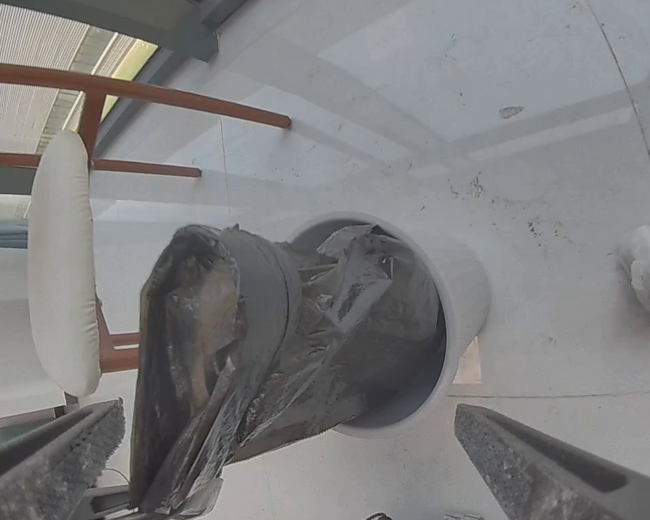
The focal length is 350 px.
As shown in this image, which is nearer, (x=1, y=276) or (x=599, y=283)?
(x=599, y=283)

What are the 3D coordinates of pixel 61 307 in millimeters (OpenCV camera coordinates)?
(-300, 58, 336)

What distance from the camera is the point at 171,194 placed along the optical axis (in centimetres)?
100.1

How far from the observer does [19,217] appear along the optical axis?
6.221 feet

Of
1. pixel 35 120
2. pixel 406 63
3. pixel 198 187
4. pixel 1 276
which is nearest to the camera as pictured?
pixel 406 63

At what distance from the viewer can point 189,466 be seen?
0.471 feet

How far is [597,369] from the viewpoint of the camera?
0.389m

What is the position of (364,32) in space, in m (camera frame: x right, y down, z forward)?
(0.079, -0.412, 0.566)

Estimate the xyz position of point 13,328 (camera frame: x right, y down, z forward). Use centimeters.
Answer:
(-228.9, 54.5, 199.5)

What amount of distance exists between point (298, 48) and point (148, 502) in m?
0.770

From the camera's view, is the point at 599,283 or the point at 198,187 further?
the point at 198,187

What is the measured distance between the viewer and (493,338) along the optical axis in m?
0.475

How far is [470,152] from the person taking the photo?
481 millimetres

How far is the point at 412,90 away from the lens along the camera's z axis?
0.526 metres

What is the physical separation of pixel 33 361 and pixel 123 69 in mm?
2370

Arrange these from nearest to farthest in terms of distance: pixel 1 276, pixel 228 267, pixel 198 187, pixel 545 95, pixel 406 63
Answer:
pixel 228 267 → pixel 545 95 → pixel 406 63 → pixel 198 187 → pixel 1 276

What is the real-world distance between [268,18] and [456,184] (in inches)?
23.46

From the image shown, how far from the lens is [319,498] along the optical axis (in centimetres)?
69.1

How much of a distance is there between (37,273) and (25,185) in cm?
157.3

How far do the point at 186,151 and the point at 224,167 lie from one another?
0.686ft

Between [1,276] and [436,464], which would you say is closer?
[436,464]

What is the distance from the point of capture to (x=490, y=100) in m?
0.454

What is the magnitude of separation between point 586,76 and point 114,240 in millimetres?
1576
